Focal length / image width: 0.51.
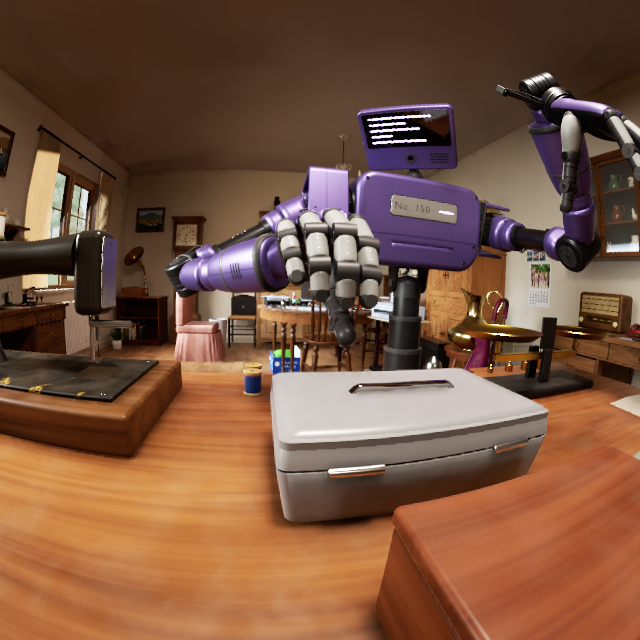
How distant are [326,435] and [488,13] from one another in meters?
2.467

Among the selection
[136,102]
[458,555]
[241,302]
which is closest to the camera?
[458,555]

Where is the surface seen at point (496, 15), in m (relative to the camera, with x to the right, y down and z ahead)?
(1.112, -1.919, 1.195)

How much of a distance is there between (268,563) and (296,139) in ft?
13.842

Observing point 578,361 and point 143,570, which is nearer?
point 143,570

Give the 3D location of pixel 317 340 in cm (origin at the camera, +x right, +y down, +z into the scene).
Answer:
(-2.3, 18.5, 295.4)

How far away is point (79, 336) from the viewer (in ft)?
10.532

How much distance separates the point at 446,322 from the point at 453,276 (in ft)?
1.712

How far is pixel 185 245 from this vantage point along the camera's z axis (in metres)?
4.547

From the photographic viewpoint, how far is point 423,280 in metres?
1.196

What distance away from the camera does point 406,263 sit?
3.551 ft

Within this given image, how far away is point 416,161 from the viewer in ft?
3.441

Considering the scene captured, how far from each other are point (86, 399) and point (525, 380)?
2.287 ft

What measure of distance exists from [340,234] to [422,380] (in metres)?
0.190

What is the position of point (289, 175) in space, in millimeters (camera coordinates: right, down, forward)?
(-492, -2329, 4906)

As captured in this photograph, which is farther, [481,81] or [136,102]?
[136,102]

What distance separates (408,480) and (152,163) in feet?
17.504

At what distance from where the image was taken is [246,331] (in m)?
5.085

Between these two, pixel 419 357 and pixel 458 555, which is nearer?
pixel 458 555

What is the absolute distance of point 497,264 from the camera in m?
3.061

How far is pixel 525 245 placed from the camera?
3.135 ft

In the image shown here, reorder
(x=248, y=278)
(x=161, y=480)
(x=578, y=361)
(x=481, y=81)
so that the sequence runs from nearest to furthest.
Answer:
(x=161, y=480) → (x=248, y=278) → (x=578, y=361) → (x=481, y=81)

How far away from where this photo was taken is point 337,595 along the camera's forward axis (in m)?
0.146
